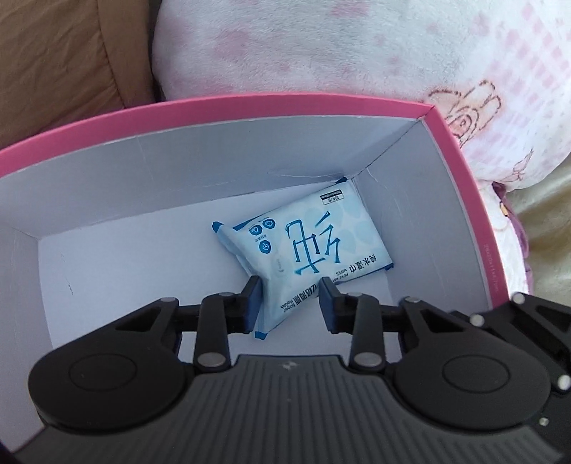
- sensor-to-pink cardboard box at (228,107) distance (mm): 95
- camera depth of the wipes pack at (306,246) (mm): 172
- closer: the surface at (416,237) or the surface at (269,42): surface at (269,42)
